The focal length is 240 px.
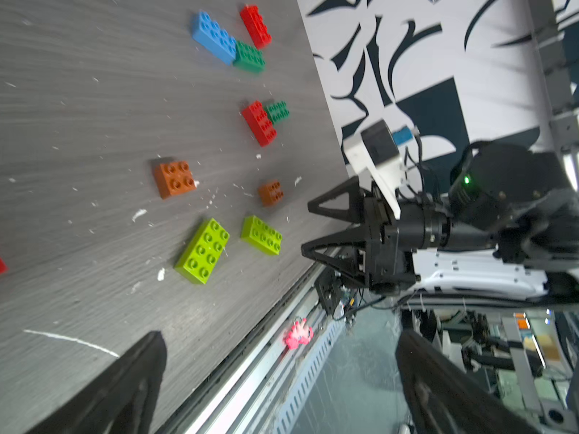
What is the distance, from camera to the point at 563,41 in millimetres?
497

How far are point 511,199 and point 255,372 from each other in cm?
31.7

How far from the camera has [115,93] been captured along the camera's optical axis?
0.232 m

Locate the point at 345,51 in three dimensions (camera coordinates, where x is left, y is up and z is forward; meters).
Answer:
(-0.159, 0.451, 0.699)

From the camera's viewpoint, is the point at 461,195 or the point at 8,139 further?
the point at 461,195

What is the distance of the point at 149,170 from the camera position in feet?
0.814

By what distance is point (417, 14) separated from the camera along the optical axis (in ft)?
1.961

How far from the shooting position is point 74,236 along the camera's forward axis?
0.188 meters

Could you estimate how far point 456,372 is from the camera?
7.0cm

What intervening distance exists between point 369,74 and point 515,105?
13.40 inches

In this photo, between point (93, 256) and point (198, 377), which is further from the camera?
point (198, 377)

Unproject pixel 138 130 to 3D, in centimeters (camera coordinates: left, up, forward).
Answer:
(15.9, 8.6, 24.5)

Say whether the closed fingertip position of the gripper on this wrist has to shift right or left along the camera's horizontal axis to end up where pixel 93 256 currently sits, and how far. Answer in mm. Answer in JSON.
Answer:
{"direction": "left", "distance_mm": 160}

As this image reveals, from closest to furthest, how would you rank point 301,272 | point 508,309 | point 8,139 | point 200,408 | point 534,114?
point 8,139, point 200,408, point 301,272, point 534,114, point 508,309

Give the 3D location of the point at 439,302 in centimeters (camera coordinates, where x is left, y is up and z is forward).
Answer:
(-43.7, -23.4, 74.7)

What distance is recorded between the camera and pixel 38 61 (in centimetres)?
18.6

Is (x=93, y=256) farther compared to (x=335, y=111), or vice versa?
(x=335, y=111)

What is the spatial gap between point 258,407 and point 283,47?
0.634 m

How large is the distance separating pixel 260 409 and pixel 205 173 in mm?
290

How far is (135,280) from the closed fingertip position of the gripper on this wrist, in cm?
18.6

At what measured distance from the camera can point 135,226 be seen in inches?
8.97

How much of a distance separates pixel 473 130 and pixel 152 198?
2.373 ft

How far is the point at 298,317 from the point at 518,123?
2.094ft

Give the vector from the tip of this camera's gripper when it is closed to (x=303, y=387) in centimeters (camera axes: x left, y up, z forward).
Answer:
(-2.6, -20.0, 28.9)

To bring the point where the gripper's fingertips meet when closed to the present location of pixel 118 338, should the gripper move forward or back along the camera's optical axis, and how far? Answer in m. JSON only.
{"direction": "forward", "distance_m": 0.105}

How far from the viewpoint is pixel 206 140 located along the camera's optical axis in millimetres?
316

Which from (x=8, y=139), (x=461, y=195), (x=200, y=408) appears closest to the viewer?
(x=8, y=139)
